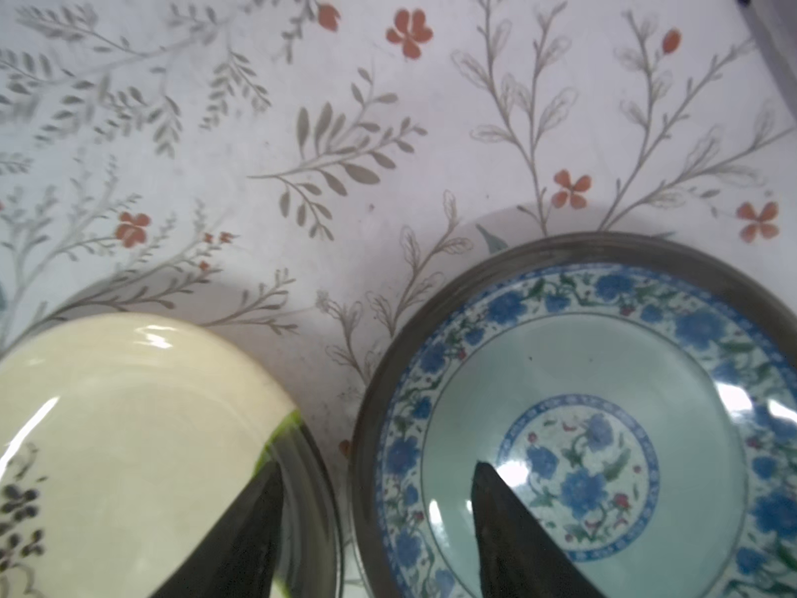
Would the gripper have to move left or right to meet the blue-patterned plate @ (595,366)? Right.
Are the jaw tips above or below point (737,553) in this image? Above.
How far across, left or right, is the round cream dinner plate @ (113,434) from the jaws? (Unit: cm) 10.5 cm left.
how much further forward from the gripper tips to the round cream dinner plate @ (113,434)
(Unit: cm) ~3.1 cm.
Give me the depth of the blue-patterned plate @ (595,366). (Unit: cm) ~11.4 cm.
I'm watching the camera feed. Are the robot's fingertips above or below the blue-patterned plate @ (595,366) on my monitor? Below.
